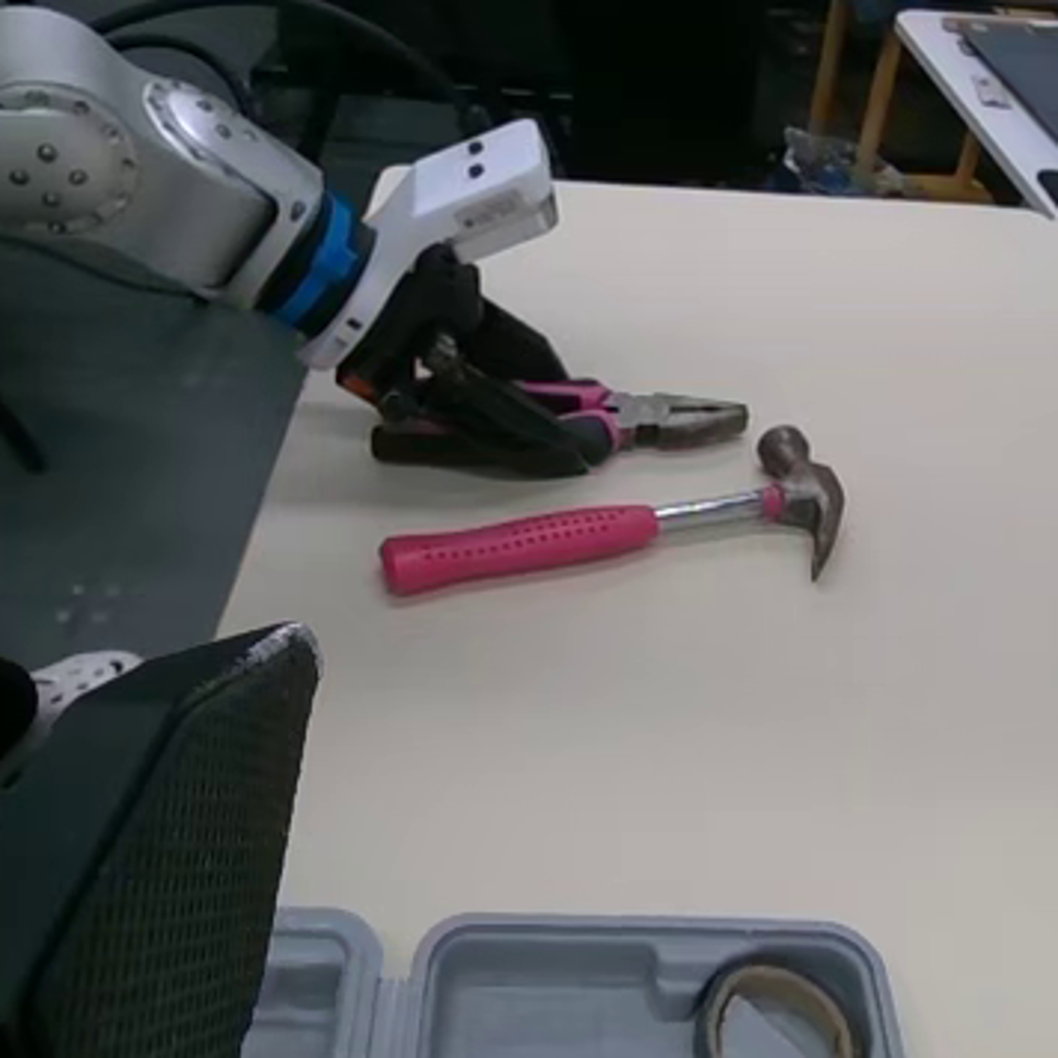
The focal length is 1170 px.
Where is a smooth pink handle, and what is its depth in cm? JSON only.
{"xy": [420, 563], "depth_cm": 40.9}
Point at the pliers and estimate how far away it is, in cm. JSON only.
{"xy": [604, 420], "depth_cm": 47.4}
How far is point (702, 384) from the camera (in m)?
0.52
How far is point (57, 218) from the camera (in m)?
0.37
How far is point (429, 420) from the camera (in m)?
0.45
